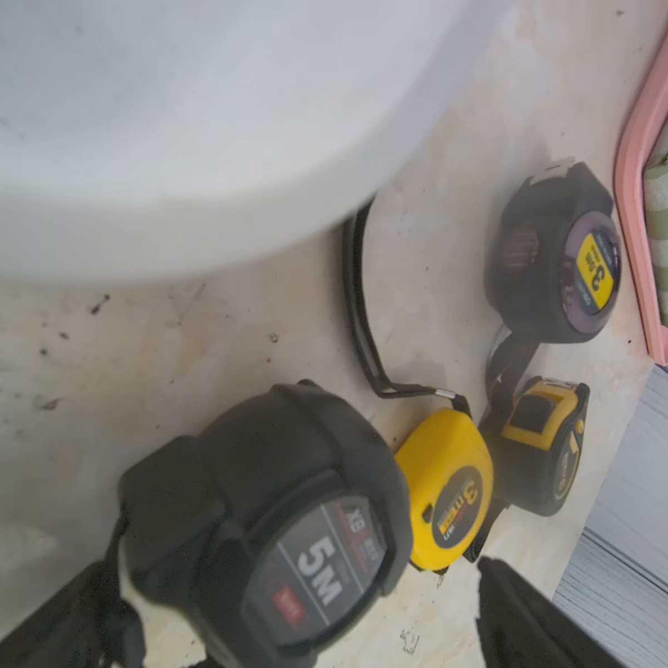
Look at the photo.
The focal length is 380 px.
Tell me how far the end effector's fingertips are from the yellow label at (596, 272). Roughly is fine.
0.16 m.

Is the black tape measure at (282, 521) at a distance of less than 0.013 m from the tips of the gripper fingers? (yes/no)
No.

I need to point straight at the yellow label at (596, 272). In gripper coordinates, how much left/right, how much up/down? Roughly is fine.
0.12 m right / 0.05 m up.

